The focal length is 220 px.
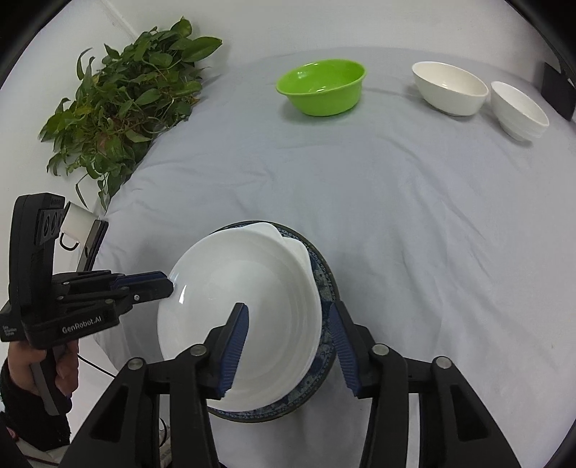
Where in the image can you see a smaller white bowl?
(518, 109)

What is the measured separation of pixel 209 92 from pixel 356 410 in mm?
728

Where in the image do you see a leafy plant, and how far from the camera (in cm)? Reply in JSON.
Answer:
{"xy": [126, 108], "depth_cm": 37.0}

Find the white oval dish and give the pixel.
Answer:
(273, 300)

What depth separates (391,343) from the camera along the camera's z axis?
0.563 feet

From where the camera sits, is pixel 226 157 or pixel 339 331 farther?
pixel 226 157

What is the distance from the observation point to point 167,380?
6.3cm

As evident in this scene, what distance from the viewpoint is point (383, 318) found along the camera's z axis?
0.18 metres

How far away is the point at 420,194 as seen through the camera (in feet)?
0.69

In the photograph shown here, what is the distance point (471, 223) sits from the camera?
181mm

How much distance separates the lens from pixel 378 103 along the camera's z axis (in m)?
0.28

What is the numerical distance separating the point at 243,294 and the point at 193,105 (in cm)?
55.8

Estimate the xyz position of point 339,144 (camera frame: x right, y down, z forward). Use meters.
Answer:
(0.065, -0.142, 0.265)

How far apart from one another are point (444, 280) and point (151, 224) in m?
0.41

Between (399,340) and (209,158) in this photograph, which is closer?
(399,340)

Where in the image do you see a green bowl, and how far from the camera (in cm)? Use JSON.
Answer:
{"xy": [320, 86], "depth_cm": 29.0}

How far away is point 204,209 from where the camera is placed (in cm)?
28.9

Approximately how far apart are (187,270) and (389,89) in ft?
1.39

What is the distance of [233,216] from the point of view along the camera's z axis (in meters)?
0.27

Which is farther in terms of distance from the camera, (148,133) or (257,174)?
(148,133)

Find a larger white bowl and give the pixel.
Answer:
(450,88)

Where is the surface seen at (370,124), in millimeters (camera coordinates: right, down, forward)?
(113, -182, 265)
